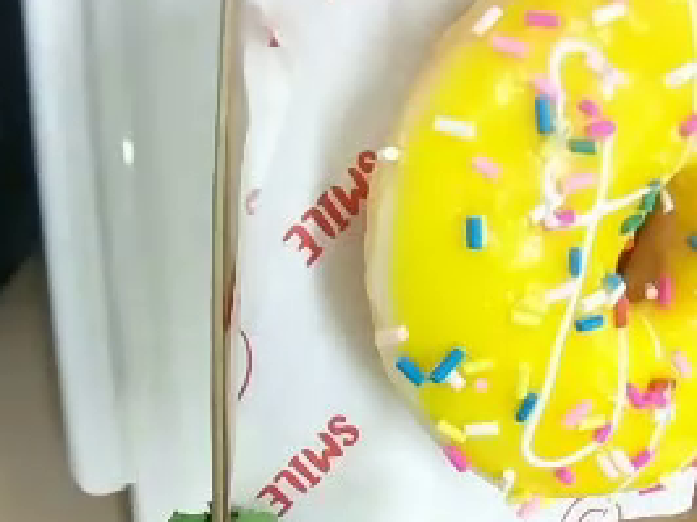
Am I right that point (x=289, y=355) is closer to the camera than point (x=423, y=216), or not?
Nope
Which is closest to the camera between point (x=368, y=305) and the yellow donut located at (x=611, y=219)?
The yellow donut located at (x=611, y=219)
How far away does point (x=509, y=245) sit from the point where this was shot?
~12.5 cm
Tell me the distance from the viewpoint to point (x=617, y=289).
~13.9 cm
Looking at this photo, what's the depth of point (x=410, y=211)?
~12.9 cm
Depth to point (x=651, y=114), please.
~12.5 cm
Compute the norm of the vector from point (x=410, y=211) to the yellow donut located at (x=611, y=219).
~2.9 cm
